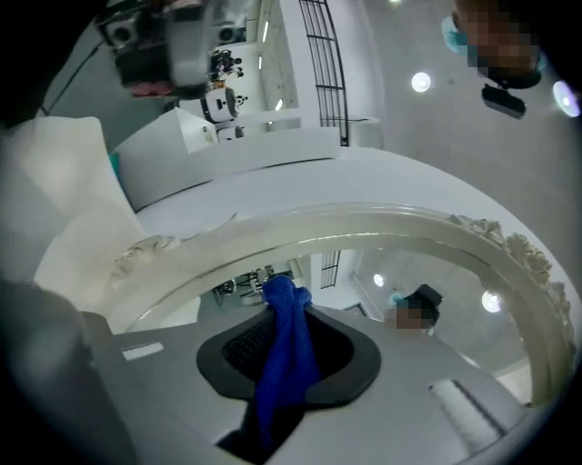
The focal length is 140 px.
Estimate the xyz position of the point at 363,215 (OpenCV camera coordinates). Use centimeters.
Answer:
(10.7, -2.8, 18.8)

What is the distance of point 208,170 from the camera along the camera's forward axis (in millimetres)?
898

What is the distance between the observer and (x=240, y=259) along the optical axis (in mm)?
191

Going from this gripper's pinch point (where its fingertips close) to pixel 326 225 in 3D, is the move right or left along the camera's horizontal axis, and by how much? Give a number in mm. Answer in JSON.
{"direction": "right", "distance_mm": 60}

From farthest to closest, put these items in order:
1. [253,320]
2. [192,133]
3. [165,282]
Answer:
[192,133] > [165,282] > [253,320]

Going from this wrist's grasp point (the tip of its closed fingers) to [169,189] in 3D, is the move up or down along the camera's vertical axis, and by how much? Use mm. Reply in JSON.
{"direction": "up", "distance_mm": 415}

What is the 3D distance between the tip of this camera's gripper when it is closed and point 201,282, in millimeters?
143

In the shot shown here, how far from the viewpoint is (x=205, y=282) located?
0.18 metres

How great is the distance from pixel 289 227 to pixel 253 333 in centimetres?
14.4

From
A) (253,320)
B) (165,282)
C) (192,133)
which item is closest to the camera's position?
(253,320)

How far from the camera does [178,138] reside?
71.5 centimetres

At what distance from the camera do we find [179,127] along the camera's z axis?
0.68 meters

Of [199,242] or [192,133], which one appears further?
[192,133]

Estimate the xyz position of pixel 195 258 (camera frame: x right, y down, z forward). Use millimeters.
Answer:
(-129, 32, 162)

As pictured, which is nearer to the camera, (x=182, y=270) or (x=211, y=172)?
(x=182, y=270)

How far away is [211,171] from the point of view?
0.91 m

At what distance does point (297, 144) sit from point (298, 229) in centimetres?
103.8

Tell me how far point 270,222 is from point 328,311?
14.2cm

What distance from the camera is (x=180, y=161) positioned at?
0.80 metres

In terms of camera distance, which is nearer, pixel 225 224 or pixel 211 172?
pixel 225 224

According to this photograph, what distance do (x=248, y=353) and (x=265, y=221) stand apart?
0.16 m

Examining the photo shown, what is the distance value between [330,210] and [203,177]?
1091 mm

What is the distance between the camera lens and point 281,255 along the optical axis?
0.21 m

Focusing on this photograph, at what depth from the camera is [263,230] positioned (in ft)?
0.61

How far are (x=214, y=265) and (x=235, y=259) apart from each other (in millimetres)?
32

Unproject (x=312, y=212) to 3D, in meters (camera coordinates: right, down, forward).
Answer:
(0.033, -0.034, 0.204)

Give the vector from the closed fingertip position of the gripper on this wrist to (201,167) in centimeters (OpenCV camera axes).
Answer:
(-66.6, -56.2, 76.6)
